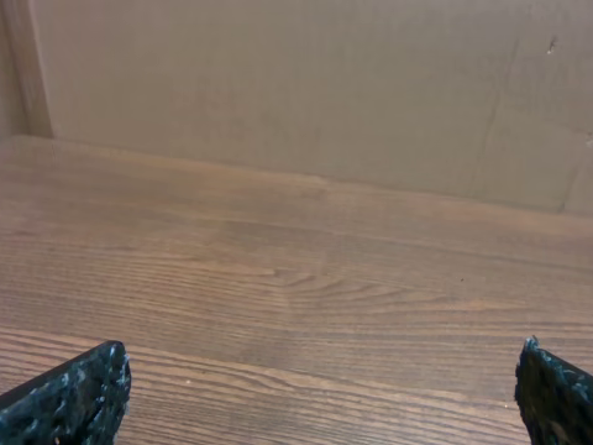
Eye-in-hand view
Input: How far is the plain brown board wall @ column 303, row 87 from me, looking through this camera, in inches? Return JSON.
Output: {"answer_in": 22.5}
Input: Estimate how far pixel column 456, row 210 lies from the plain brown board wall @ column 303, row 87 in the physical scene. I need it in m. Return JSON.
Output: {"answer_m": 0.281}
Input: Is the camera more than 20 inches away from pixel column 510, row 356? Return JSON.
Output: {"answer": false}
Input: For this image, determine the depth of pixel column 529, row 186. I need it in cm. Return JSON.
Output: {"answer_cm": 58.1}
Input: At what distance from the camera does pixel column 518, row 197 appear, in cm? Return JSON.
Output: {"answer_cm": 59.2}
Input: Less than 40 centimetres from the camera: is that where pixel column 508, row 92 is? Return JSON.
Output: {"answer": false}
